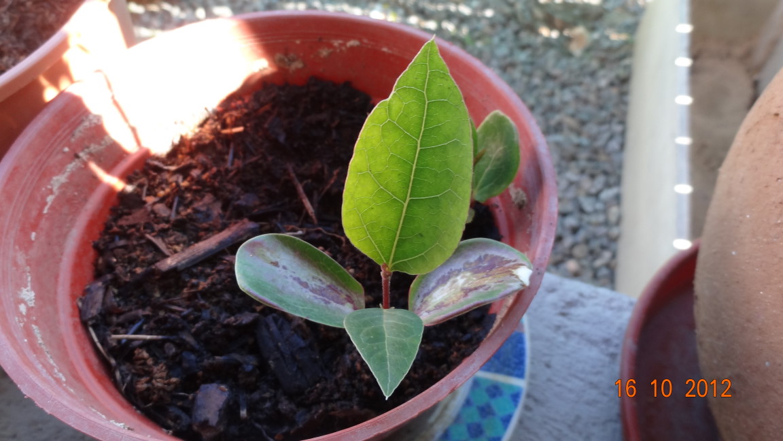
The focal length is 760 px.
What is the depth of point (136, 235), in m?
0.262
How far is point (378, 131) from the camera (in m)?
0.184
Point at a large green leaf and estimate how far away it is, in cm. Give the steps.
Location: (411, 170)
Edge pixels: (394, 269), (433, 40)
Apparent size = √((433 - 394)² + (269 - 40)²) = 232 px
Real size ≈ 5.8 cm
Depth = focal length · real size / apparent size = 760 · 5.8 / 232 = 19.0 cm
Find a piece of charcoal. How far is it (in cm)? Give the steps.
Location: (288, 354)
Edge pixels: (263, 318), (310, 387)
Apparent size = √((310 - 263)² + (387 - 318)²) = 83 px
Real size ≈ 2.6 cm
Depth = focal length · real size / apparent size = 760 · 2.6 / 83 = 23.8 cm
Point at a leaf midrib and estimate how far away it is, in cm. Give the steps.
Location: (415, 163)
Edge pixels: (393, 267), (431, 47)
Apparent size = √((431 - 393)² + (267 - 47)²) = 223 px
Real size ≈ 5.5 cm
Depth = focal length · real size / apparent size = 760 · 5.5 / 223 = 18.7 cm
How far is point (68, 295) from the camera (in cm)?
24.4
